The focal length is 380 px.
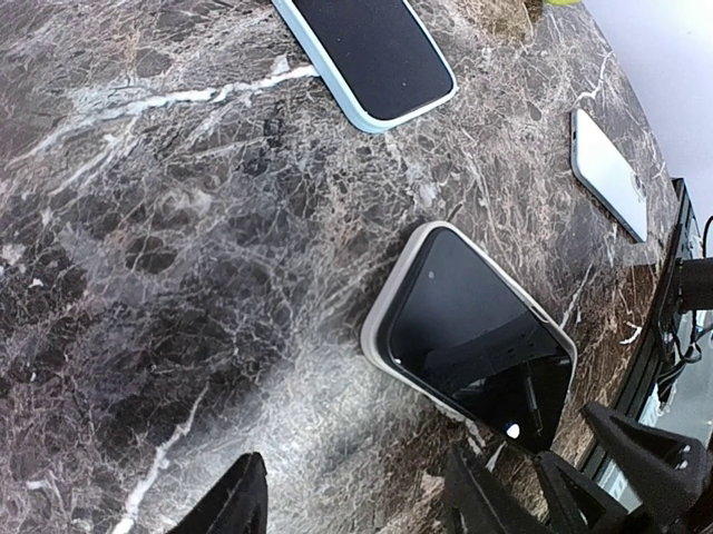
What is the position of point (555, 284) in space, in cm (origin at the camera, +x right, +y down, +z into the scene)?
(14.0, 1.1, 23.1)

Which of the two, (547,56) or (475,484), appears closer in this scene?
(475,484)

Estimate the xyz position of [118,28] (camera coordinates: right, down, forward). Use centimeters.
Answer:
(-10.3, -10.8, 12.7)

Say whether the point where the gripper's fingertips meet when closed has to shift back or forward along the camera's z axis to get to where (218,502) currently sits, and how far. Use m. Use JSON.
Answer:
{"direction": "back", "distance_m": 0.027}

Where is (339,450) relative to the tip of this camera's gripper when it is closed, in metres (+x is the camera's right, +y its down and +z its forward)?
(-0.006, 0.027, 0.064)

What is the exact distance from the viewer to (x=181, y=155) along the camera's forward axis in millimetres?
139

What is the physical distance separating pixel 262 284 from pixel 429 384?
0.086 metres

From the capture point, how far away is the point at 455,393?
172 mm

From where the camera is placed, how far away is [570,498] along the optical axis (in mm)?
154

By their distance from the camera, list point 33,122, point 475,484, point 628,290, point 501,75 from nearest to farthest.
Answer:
1. point 475,484
2. point 33,122
3. point 501,75
4. point 628,290

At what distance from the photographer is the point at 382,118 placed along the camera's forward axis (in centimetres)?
16.8

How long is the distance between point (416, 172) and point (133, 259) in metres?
0.137

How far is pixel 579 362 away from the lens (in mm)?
241

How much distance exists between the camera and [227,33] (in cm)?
15.0

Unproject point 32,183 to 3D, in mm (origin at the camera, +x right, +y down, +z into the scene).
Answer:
(-122, -33, 111)

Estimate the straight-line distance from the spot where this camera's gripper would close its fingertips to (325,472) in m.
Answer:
0.072

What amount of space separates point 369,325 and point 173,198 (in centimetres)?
9.7

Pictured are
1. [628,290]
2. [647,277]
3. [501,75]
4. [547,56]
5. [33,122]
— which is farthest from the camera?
[647,277]

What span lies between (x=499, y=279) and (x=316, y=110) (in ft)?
0.410

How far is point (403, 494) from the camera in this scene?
0.554 ft

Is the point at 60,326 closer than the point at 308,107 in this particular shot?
Yes

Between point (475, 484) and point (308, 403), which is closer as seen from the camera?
point (475, 484)

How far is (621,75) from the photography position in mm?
352

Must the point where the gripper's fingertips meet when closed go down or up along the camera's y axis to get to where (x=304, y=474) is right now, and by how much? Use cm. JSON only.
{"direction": "down", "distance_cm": 3.5}

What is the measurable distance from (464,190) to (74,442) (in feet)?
0.722

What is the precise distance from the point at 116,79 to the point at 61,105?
0.085 ft

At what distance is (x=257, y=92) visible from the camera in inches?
6.07
